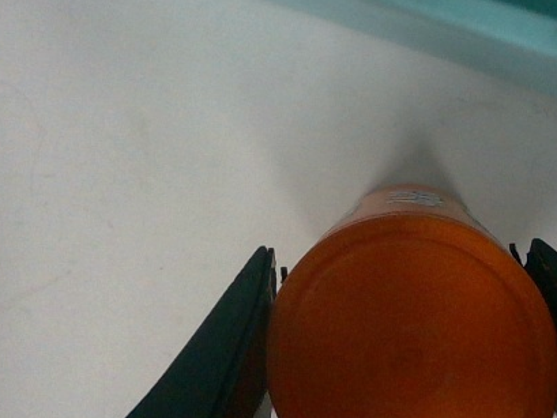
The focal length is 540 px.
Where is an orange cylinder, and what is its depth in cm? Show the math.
Position in the image: (414, 342)
Edges: (271, 319), (550, 319)
Size in the image = 550 - 271 = 279 px
Actual size ≈ 4.2 cm
Depth = focal length × actual size / size in the image = 540 × 4.2 / 279 = 8.1 cm
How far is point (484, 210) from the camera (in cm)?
15.8
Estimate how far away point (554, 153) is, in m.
0.154
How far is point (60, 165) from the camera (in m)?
0.186
